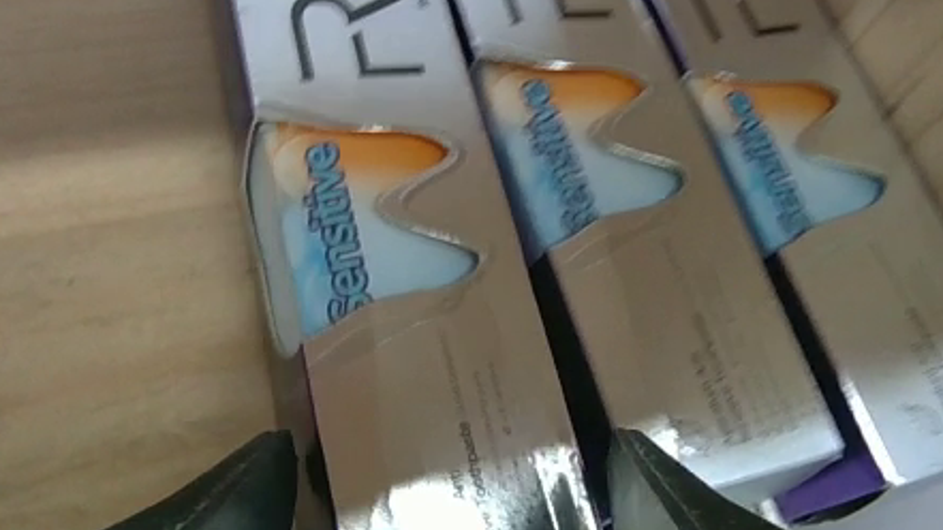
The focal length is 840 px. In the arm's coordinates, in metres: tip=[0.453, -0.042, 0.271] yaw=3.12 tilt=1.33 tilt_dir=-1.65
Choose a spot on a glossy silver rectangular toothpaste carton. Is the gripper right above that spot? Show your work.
Glossy silver rectangular toothpaste carton: pixel (450, 522)
Going straight down, the gripper lands at: (448, 451)
Error right in the picture ~ -0.001 m
Error up in the picture ~ -0.013 m
Picture right, in the arm's axes = (cos(yaw), sin(yaw)) = (cos(3.12), sin(3.12)) = (-1.000, 0.022)
Picture up, in the arm's axes = (-sin(yaw), cos(yaw)) = (-0.022, -1.000)
Move = error right * picture right + error up * picture up = -0.001 * (-1.000, 0.022) + (-0.013) * (-0.022, -1.000) = (0.001, 0.013) m
Target = tip + move = (0.453, -0.042) + (0.001, 0.013) = (0.454, -0.029) m
Length of the move = sqrt(0.001**2 + 0.013**2) = 0.013 m
Lined up (within 0.02 m)? 0.013 < 0.02, so yes
